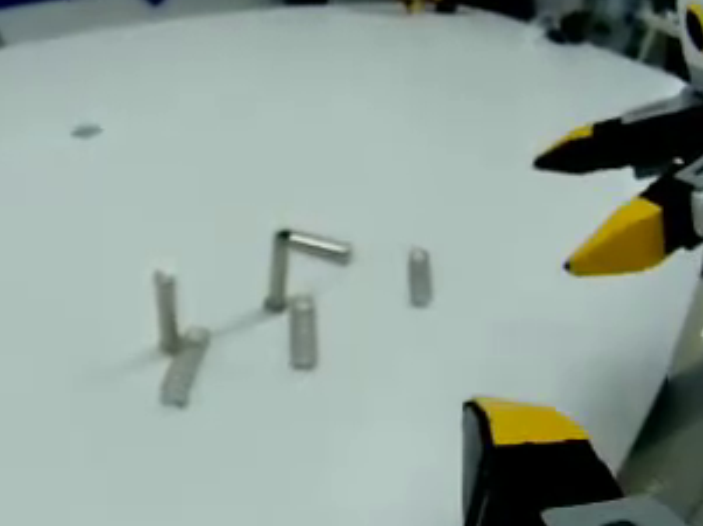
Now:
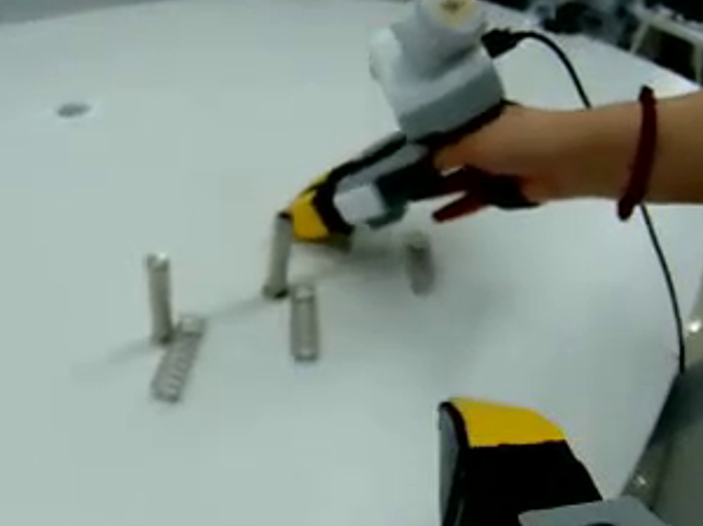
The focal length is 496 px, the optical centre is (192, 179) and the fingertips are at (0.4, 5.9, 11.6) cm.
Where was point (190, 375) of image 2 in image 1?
[196, 382]
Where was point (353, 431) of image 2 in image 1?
[349, 432]
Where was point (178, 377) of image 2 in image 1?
[185, 384]
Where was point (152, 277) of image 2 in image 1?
[160, 291]
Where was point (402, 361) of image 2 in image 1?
[402, 367]
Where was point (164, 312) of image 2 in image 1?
[171, 324]
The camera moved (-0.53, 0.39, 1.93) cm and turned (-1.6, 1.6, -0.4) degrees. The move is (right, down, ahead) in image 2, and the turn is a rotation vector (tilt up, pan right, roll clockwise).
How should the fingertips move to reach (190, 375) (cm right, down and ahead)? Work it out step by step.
In image 1: (196, 382)
Lens distortion: small
With the camera's turn undone = (196, 382) rotated by (1.6, -1.6, 0.4) degrees = (181, 366)
Parallax in x = 181 − 190 = -9 px, too small to triangulate
Depth by eye ≈ 25.0 cm
Right of the camera ≈ -0.1 cm
Down from the camera ≈ 10.4 cm
Offset = (right, down, depth) − fingertips = (-0.1, 10.4, 25.0) − (0.4, 5.9, 11.6) = (-0.5, 4.5, 13.4) cm
Between the fingers? no
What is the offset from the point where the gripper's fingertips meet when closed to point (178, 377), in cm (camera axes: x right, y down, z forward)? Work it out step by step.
In image 1: (185, 384)
Lens distortion: small
With the camera's turn undone = (185, 384) rotated by (1.6, -1.6, 0.4) degrees = (170, 368)
Parallax in y = 368 − 377 = -9 px, too small to triangulate
Depth by eye ≈ 24.5 cm
Right of the camera ≈ -0.7 cm
Down from the camera ≈ 10.3 cm
Offset = (right, down, depth) − fingertips = (-0.7, 10.3, 24.5) − (0.4, 5.9, 11.6) = (-1.1, 4.4, 12.9) cm
Between the fingers? no
